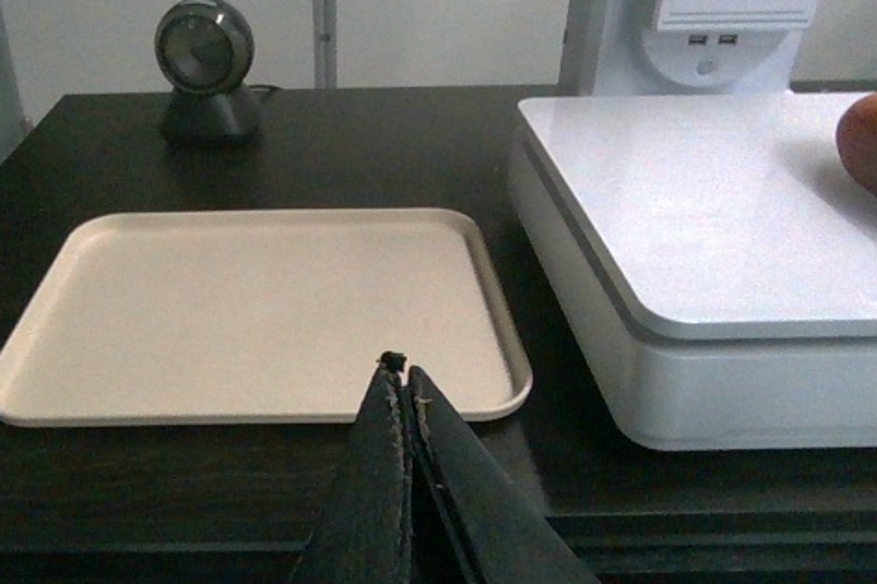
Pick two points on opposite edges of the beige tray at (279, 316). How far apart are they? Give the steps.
Physical size: about 30.2 cm
Endpoints: (22, 320), (508, 314)
Size in the image = sqrt((508 - 22)^2 + (320 - 314)^2) = 486 px
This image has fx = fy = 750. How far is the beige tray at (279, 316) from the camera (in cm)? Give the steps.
Distance = focal length * physical size / size in the image = 750 * 30.2 / 486 = 46.6 cm
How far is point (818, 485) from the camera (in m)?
0.35
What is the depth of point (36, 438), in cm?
39.2
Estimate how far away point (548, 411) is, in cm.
39.4
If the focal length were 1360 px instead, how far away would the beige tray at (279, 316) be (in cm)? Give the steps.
Distance = focal length * physical size / size in the image = 1360 * 30.2 / 486 = 84.5 cm
